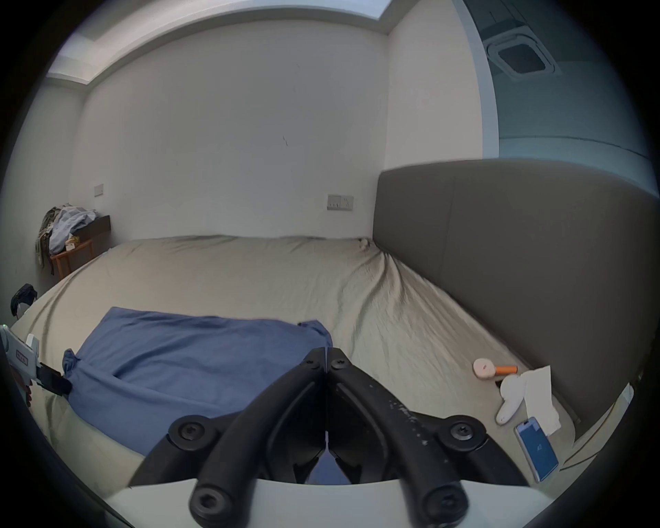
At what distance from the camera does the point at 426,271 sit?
0.74 m

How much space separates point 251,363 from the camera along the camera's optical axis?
0.31 metres

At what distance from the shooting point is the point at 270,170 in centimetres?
111.8

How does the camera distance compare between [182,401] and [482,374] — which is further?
[482,374]

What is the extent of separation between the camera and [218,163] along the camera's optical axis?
1030 mm

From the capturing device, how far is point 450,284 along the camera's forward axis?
59.7 centimetres

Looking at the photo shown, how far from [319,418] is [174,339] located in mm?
442

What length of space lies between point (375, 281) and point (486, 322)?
1.349 ft

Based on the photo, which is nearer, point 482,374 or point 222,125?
point 482,374

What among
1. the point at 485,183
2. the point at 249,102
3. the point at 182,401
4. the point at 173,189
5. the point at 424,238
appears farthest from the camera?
the point at 173,189

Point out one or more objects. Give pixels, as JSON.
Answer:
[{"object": "headboard", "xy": [518, 267]}]

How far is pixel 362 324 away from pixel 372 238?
3.301 feet

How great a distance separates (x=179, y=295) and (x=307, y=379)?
0.64m

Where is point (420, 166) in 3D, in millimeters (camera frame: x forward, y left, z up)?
(736, -402, 436)

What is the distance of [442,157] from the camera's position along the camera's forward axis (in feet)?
2.20

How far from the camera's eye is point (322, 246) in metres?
1.12

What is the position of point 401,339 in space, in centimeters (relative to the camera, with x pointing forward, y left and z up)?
(42.3, -16.9, -17.8)

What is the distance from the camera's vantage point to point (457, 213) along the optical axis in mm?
550
